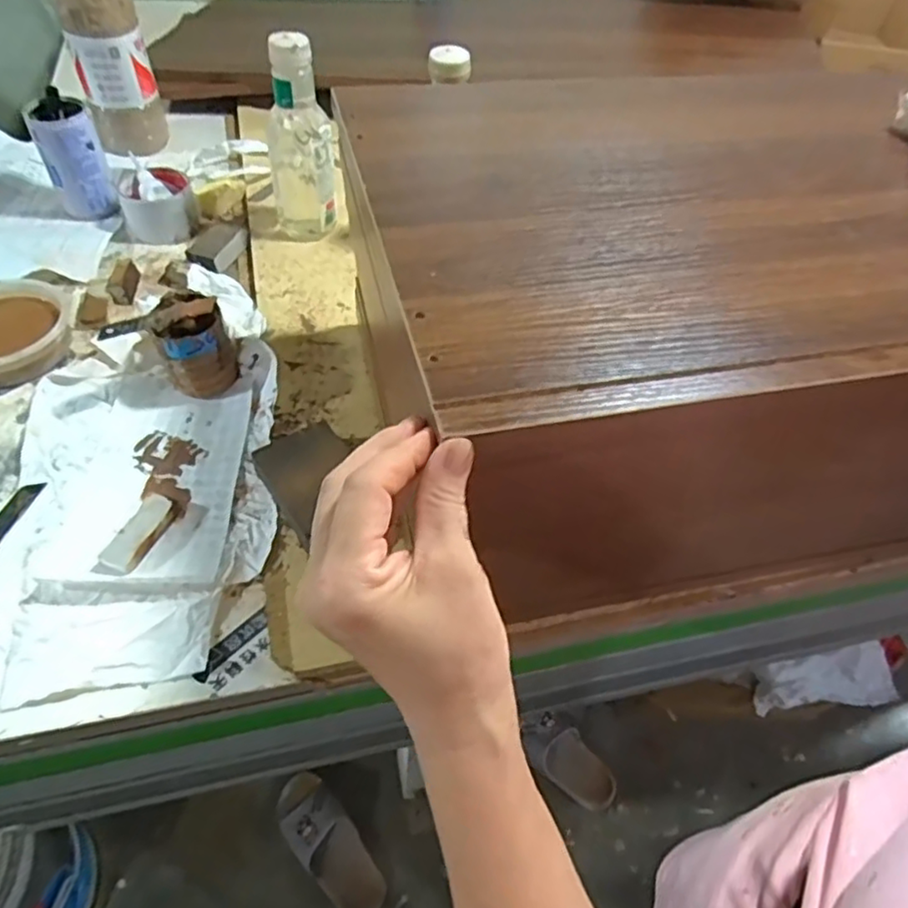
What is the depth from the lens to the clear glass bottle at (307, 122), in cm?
71.5
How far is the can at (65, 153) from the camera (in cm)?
76.6
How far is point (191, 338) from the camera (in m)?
0.575
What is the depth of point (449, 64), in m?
0.619
